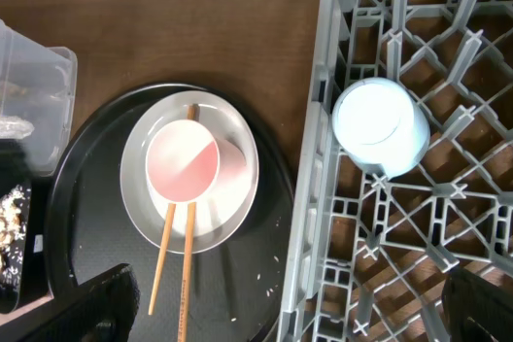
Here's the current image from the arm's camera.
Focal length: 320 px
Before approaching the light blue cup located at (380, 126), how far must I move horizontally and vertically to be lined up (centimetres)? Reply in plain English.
Needs 6.4 cm to the right and 0.6 cm up to point at the light blue cup located at (380, 126).
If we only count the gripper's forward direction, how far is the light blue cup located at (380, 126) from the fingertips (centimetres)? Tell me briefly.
Estimated 13.8 cm.
